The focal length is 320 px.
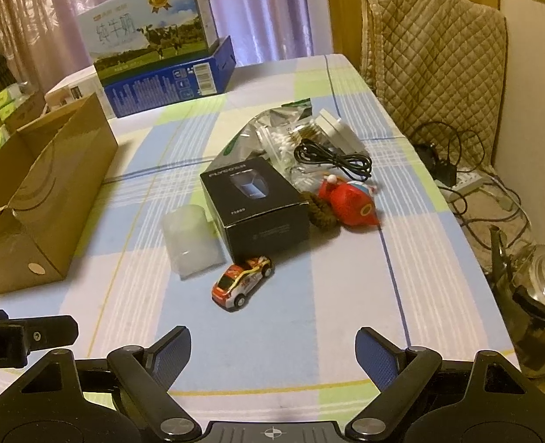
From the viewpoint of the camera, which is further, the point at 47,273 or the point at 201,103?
the point at 201,103

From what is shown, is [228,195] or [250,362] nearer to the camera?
[250,362]

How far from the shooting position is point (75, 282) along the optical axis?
1.145ft

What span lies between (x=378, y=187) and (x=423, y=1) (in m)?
0.626

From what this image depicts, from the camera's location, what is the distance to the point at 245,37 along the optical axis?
149.1 centimetres

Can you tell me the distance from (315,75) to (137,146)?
41.2cm

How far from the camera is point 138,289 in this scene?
32.6 centimetres

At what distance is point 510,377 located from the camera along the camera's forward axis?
2.39 inches

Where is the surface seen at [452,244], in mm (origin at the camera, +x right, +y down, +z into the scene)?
(186, 20, 302)

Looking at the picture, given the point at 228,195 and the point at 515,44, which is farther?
the point at 515,44

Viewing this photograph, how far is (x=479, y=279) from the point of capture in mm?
264

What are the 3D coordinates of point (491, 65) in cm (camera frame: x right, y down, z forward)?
(60.6, -45.5, 68.6)

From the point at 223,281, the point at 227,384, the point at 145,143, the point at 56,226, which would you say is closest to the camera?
the point at 227,384

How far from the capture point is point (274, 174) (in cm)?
35.0

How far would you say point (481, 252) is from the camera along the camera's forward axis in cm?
65.3

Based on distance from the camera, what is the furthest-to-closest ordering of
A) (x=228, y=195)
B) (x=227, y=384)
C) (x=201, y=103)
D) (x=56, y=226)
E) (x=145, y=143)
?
(x=201, y=103) > (x=145, y=143) > (x=56, y=226) > (x=228, y=195) > (x=227, y=384)

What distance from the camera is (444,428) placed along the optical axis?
0.157 feet

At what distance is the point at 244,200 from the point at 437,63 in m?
0.740

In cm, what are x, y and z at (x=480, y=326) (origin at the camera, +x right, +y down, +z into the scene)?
(18.1, 8.6, 23.0)

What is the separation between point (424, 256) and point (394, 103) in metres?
0.630

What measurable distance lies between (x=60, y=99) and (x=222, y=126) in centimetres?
48.9

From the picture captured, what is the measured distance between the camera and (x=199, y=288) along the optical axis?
0.314 m

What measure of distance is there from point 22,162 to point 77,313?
43.6 cm
